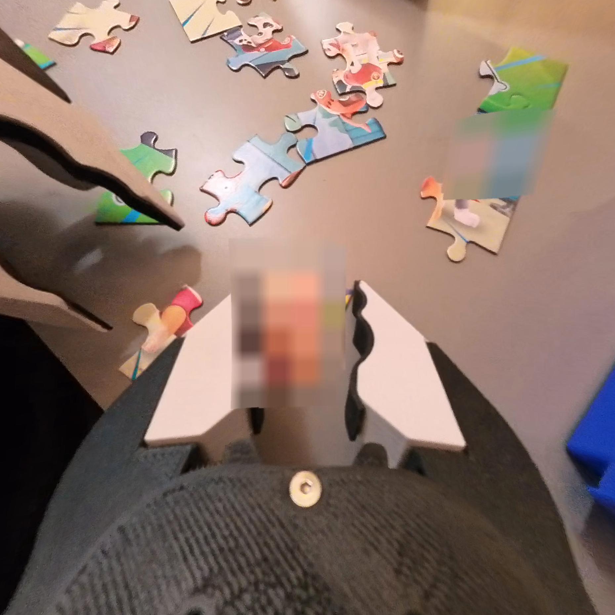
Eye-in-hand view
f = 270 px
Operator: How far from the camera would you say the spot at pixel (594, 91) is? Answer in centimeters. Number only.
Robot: 19.1
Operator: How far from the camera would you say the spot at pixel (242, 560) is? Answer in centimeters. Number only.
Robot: 4.2
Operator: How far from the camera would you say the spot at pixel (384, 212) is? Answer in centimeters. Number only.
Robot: 16.9
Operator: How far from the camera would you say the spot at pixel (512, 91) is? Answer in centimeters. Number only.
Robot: 19.2
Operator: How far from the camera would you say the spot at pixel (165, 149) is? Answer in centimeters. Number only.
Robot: 18.1
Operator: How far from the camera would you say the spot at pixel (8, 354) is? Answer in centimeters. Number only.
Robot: 16.3
